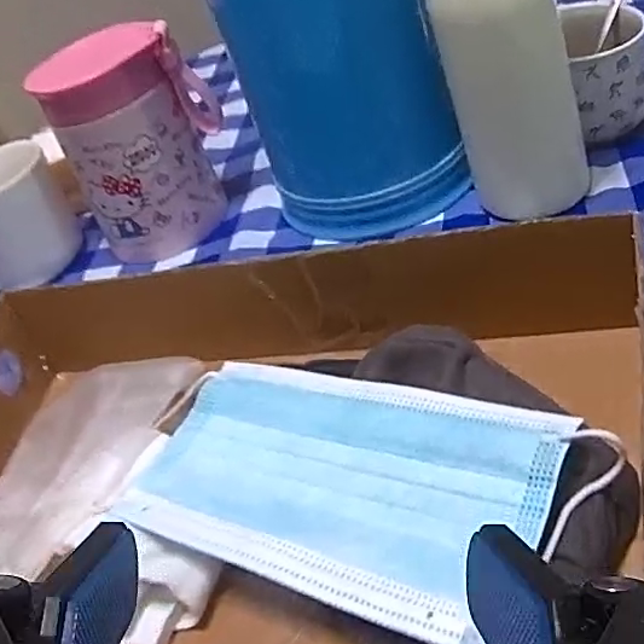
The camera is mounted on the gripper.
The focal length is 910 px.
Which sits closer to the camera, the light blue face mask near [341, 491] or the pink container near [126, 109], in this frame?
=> light blue face mask
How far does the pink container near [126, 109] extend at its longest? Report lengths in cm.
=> 15.5
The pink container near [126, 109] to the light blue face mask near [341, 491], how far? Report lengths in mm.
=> 296
